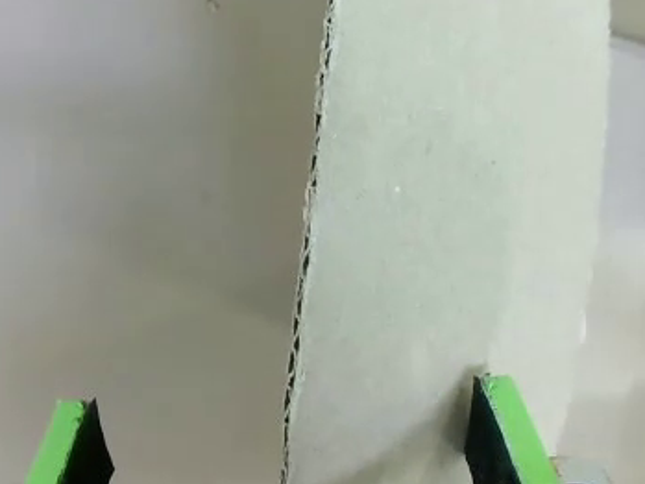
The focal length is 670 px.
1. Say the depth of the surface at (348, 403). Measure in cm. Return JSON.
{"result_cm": 12.6}
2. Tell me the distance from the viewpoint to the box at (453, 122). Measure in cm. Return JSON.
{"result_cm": 13.4}
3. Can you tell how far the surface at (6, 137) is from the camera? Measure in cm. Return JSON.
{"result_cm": 23.8}
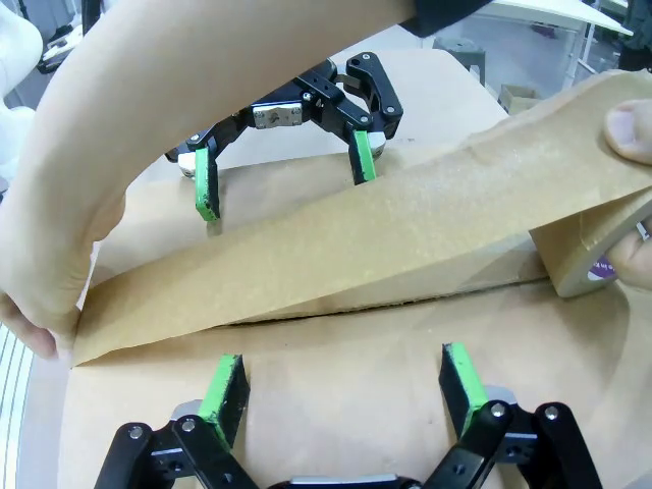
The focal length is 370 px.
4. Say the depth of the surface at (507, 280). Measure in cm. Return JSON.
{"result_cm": 18.0}
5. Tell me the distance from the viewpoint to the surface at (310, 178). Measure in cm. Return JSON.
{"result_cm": 23.6}
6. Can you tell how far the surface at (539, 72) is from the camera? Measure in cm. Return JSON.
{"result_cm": 201.1}
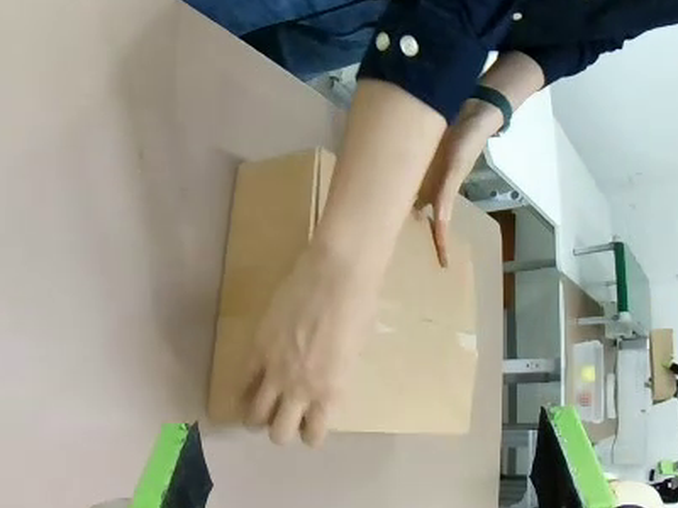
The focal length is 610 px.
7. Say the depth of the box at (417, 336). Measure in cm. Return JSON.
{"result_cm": 65.9}
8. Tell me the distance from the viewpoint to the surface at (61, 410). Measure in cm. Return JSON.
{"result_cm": 41.2}
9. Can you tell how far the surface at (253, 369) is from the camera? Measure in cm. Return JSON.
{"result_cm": 46.0}
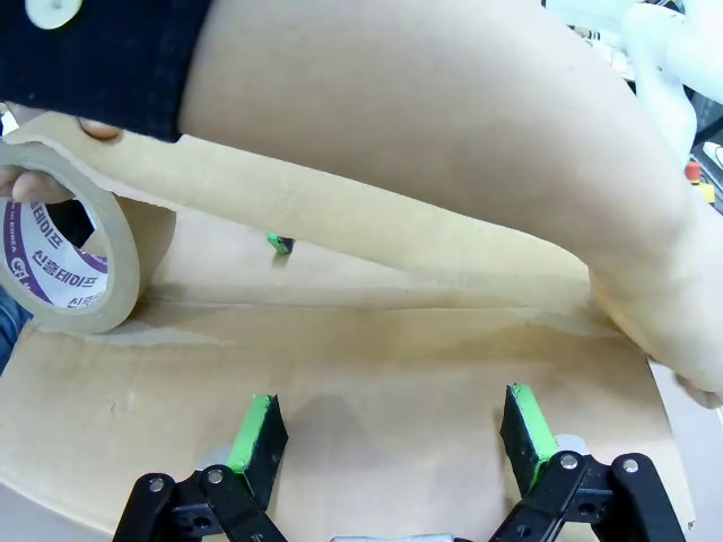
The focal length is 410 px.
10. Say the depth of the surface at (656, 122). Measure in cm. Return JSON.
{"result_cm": 48.2}
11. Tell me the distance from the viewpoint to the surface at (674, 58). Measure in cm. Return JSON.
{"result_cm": 40.1}
